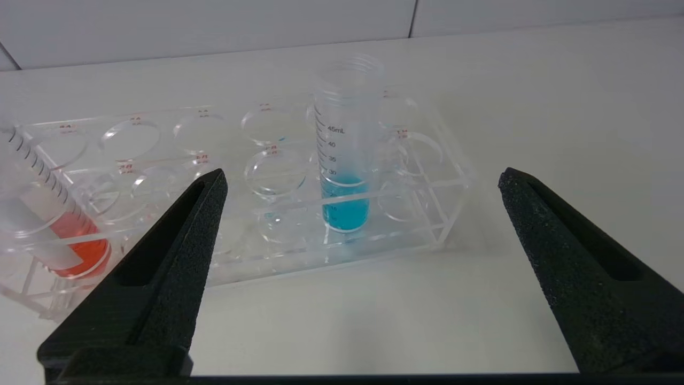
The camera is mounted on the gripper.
* **the red-tipped tube at (59, 235) camera range (inches):** 6.4
* **the surface at (49, 116) camera range (inches):** 11.6
* **the surface at (164, 122) camera range (inches):** 11.7
* **the surface at (653, 27) camera range (inches):** 17.4
